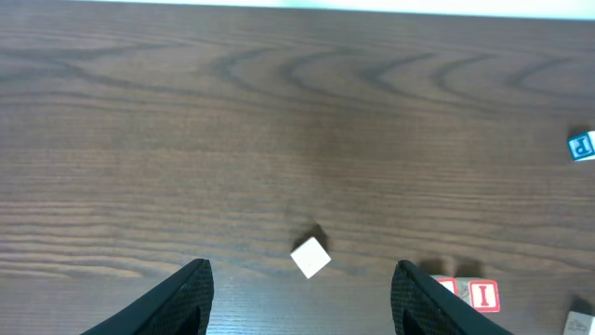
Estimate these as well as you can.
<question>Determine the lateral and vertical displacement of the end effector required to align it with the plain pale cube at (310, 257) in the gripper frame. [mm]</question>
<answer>12 mm to the right, 146 mm down.</answer>
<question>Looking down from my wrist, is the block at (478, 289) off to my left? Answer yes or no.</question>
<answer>No.</answer>
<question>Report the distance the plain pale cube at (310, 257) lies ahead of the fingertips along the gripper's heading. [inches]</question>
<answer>Approx. 6.5 in.</answer>
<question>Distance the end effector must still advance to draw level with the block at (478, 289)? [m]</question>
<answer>Approx. 0.152 m.</answer>
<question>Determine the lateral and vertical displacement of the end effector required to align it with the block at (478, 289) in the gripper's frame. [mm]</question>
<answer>185 mm to the right, 177 mm down.</answer>
